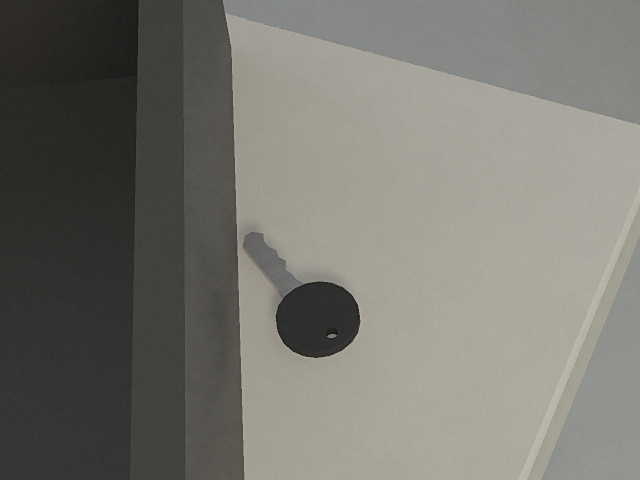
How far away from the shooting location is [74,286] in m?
0.529

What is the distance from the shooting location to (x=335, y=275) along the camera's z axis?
20.72 inches

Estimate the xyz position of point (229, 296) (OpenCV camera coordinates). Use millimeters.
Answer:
(-28, 17, 492)

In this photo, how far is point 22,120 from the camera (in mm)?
575

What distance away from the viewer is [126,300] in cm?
52.4

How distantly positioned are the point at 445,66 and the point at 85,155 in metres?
1.190

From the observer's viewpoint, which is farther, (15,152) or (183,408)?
(15,152)

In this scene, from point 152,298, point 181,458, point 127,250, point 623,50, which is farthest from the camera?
point 623,50

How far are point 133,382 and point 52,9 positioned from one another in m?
0.225

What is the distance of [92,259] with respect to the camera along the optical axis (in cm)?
53.5

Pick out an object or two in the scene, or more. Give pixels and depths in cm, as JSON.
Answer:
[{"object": "key", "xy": [306, 305], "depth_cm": 51.6}]

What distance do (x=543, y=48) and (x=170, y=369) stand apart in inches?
55.37

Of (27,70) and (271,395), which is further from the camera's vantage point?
(27,70)

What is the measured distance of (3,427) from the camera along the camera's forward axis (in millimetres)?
499

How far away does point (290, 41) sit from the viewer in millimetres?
591

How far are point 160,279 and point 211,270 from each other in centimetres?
6.4

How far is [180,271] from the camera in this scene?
1.258 feet

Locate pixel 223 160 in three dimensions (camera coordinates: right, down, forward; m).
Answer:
(-0.031, -0.026, 0.515)
